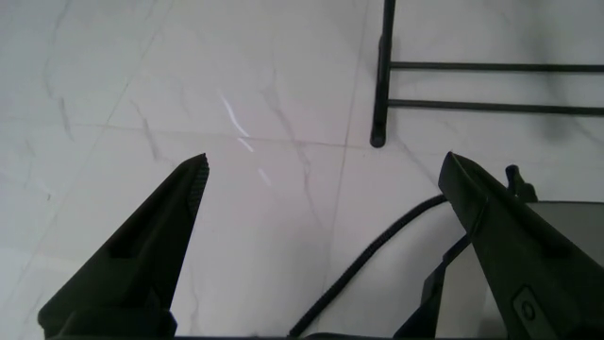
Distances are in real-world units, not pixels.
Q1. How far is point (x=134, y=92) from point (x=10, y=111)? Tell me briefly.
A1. My estimate is 48.7 cm.

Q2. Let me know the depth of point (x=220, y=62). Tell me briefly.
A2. It's 105.0 cm away.

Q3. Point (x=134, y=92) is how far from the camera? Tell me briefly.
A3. Its depth is about 104.9 cm.

